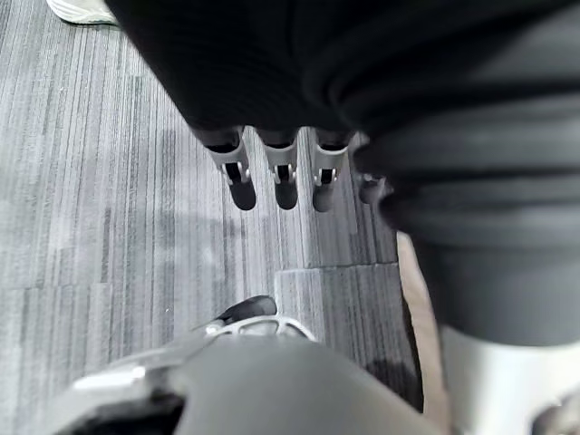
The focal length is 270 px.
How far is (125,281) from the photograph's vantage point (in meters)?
0.49

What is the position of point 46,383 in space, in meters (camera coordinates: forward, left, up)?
(0.440, 0.408, -0.257)

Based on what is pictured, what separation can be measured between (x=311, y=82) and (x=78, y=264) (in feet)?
1.91

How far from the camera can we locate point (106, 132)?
1.741 feet

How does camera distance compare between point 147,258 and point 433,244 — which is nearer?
point 433,244

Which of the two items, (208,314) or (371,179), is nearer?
(371,179)

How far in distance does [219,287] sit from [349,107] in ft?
1.61

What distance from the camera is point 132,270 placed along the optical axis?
49.6 cm

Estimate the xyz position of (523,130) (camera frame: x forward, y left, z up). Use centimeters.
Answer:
(4.7, -3.9, 1.6)

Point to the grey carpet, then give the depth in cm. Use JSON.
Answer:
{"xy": [109, 181], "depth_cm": 51.7}

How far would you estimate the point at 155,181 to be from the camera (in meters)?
0.53

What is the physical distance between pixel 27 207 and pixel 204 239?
31.5 cm

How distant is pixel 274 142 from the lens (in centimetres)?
13.9

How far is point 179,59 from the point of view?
0.221ft

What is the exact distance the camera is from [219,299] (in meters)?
0.51

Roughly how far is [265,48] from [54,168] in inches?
24.95

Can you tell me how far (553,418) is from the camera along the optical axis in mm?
62

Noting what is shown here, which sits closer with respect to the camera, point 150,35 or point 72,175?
point 150,35
